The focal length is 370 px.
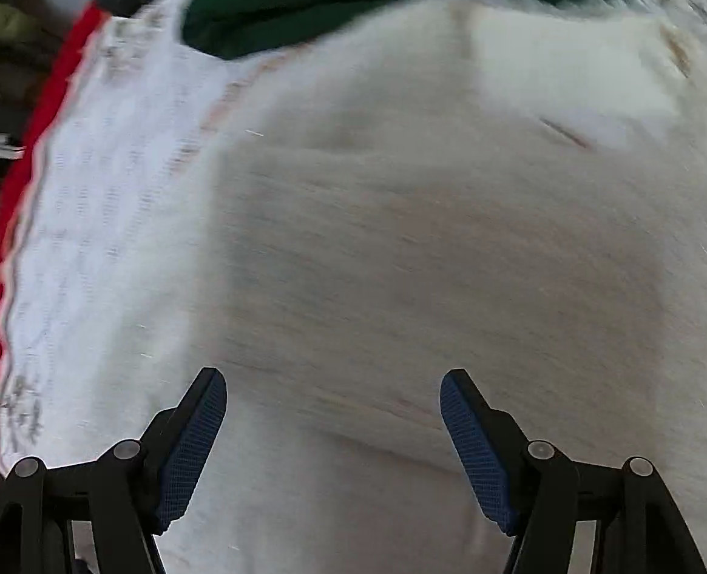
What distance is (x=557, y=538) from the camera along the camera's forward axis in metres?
0.044

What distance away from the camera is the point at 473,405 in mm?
85

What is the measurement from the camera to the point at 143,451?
0.211 ft

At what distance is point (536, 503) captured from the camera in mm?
53

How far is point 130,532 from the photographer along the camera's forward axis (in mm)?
43

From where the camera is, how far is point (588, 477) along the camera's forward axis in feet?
0.193

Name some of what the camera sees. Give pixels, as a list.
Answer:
- red blanket (45, 107)

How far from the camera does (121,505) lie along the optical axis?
48 millimetres

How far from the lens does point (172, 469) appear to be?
64 millimetres
